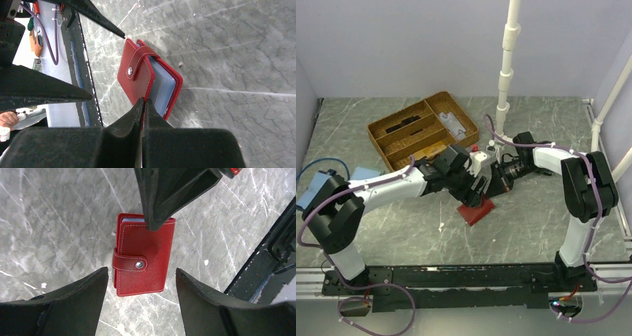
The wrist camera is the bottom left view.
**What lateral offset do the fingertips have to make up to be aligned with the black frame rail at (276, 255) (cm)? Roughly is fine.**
Roughly 25 centimeters to the right for the black frame rail at (276, 255).

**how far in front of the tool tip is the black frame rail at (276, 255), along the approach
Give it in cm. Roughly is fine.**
Still 10 centimeters.

